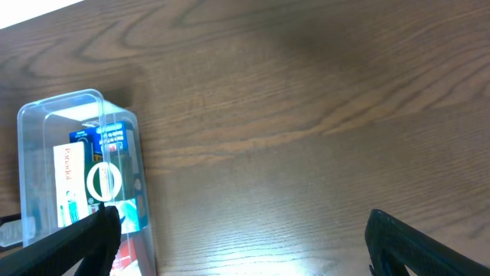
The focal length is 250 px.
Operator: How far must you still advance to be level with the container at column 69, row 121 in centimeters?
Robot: Approximately 30.4 cm
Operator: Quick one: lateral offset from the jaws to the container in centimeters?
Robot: Left 28.6 cm
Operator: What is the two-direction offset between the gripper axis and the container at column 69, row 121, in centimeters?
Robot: Left 28.6 cm, down 7.3 cm
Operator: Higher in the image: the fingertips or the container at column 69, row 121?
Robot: The container at column 69, row 121
